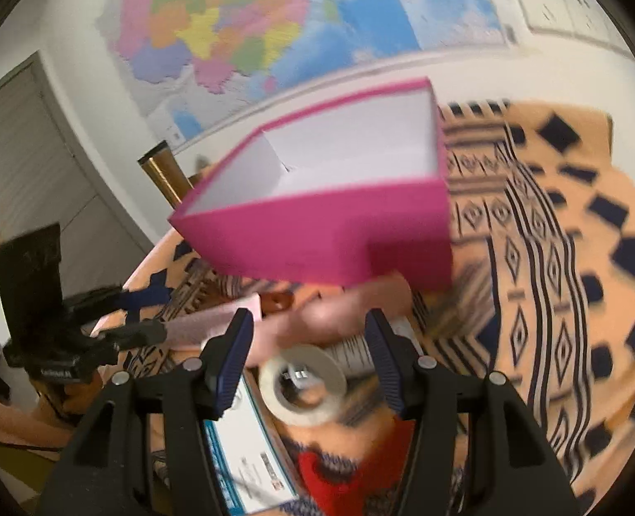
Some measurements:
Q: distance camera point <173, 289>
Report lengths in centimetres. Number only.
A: 35.1
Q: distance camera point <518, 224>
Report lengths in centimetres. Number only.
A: 18.5
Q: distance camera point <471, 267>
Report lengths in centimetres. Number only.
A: 18.2
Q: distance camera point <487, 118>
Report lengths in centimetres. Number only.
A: 24.5
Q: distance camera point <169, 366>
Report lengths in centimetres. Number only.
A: 23.6
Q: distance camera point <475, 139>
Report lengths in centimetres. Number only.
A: 27.0
